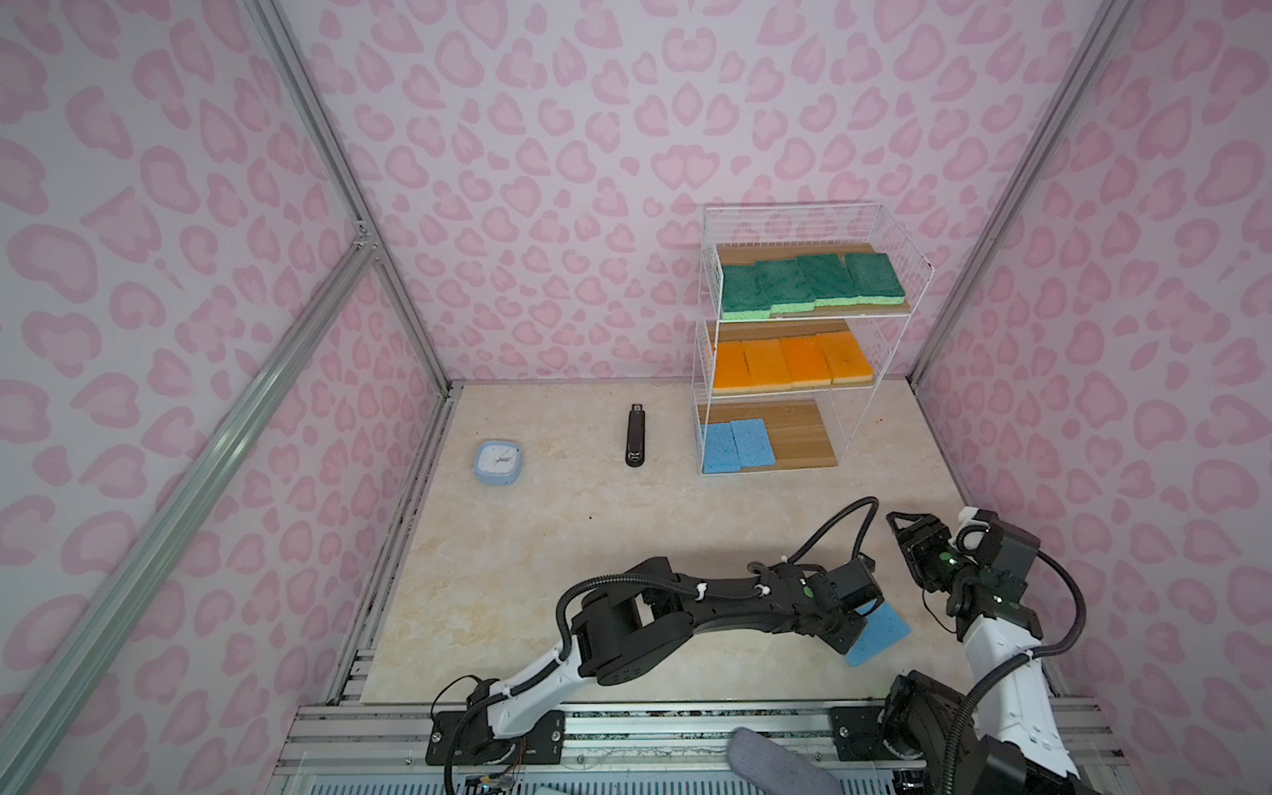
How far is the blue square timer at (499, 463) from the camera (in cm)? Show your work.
Actual size ≈ 10.5 cm
Opposite edges: (474, 463), (524, 463)
Apparent size = 524 - 474 = 50 px
Focal length ≈ 500 px
Depth = focal length · actual size / apparent size = 500 · 10.5 / 50 = 105.0 cm
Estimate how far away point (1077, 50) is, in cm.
74.9
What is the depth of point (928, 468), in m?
1.063
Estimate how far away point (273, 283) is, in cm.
73.9
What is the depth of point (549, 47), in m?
0.759
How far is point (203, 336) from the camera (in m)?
0.626
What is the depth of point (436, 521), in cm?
100.4
